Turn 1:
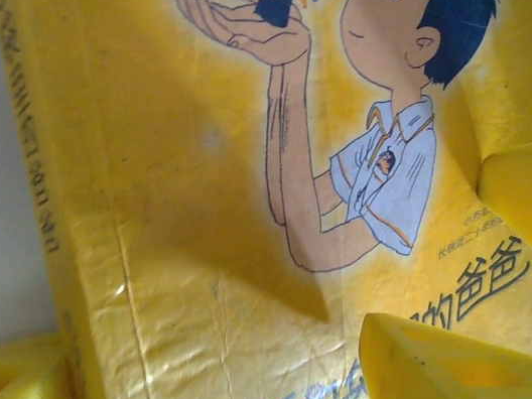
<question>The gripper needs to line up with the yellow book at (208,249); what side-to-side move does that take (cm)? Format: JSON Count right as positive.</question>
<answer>{"right_cm": -0.5}</answer>
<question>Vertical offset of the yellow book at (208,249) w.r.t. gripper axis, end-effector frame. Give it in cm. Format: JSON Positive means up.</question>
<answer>{"up_cm": 2.9}</answer>
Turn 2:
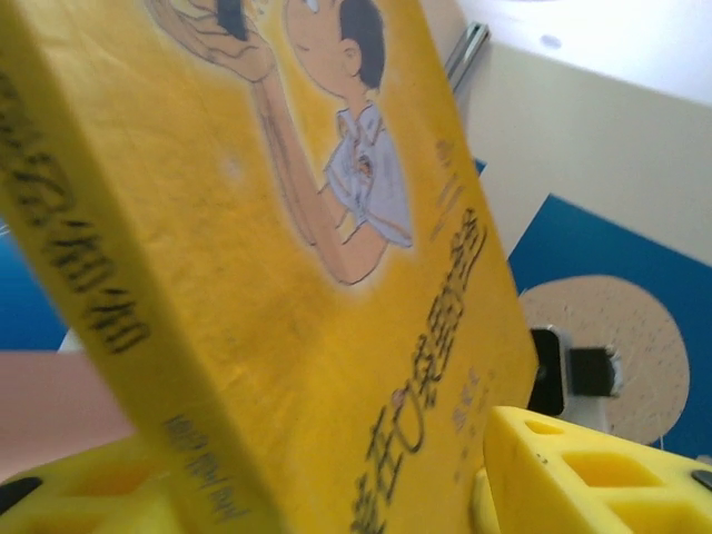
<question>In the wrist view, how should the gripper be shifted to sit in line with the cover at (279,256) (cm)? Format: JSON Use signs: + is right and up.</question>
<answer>{"right_cm": -1.4, "up_cm": 4.3}</answer>
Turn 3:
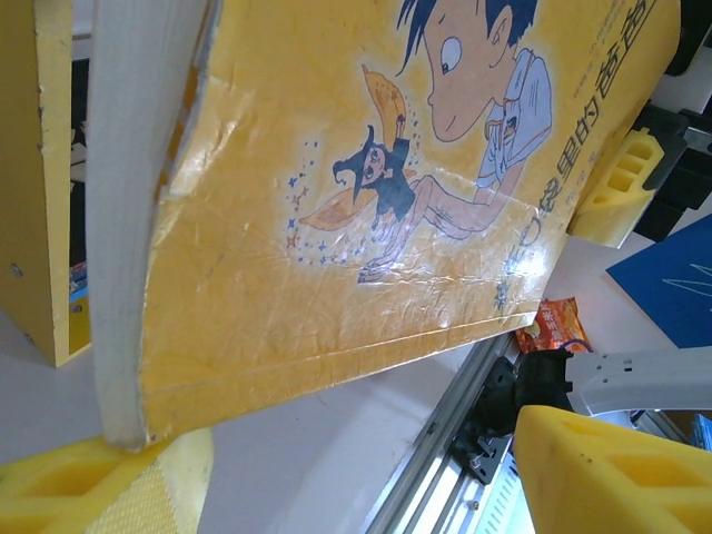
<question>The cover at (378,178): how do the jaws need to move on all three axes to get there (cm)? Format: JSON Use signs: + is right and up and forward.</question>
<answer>{"right_cm": 0.3, "up_cm": 4.9, "forward_cm": 2.0}</answer>
